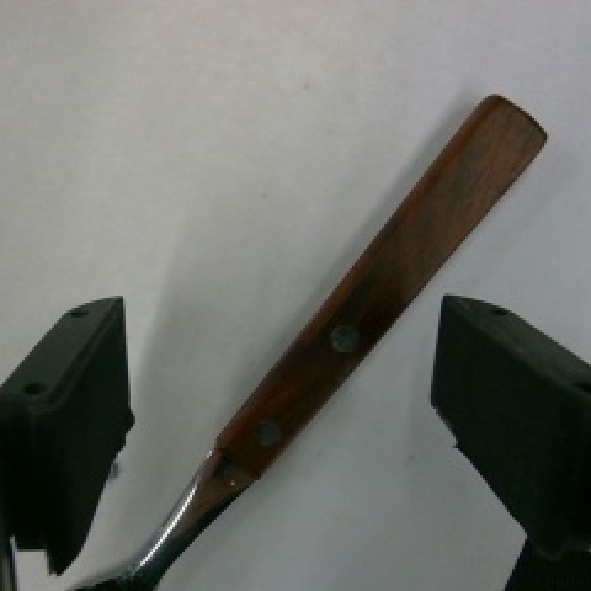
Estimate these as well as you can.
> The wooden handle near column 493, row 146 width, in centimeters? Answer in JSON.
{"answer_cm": 1.4}
